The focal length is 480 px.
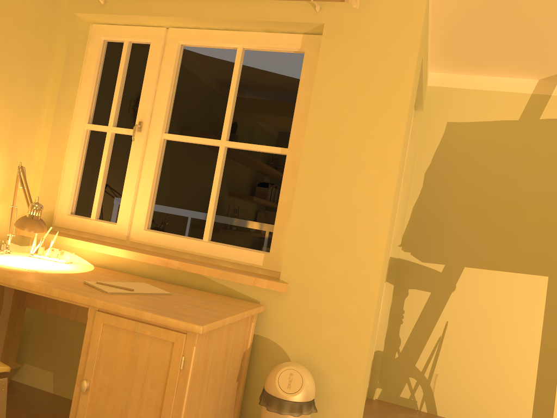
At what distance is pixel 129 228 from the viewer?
2.71m

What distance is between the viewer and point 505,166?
3.34m

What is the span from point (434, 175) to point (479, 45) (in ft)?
3.02

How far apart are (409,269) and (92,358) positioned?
236 centimetres

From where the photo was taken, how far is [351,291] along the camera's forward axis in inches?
86.1

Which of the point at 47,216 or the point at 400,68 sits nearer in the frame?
the point at 400,68

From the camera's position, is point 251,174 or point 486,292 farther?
point 486,292

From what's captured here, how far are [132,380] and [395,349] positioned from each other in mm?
2240

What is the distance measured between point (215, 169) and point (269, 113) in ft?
1.36

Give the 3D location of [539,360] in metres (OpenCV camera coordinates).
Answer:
(1.72, 1.00, 3.18)

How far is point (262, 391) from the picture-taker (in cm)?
205

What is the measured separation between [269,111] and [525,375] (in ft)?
7.96

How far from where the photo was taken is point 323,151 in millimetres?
2281

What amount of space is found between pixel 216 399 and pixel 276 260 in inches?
28.9

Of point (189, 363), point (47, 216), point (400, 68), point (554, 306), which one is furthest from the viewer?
point (554, 306)

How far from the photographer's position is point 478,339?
3.30 m

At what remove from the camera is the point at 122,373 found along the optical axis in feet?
5.64

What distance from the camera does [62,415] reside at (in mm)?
2371

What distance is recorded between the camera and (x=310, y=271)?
2.25m

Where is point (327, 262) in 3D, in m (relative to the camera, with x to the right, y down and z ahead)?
(0.23, 0.25, 2.23)

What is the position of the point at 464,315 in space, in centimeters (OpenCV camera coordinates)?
(129, 74, 334)

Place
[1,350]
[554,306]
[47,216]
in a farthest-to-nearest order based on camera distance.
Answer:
[554,306] > [47,216] > [1,350]

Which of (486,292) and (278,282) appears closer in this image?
(278,282)
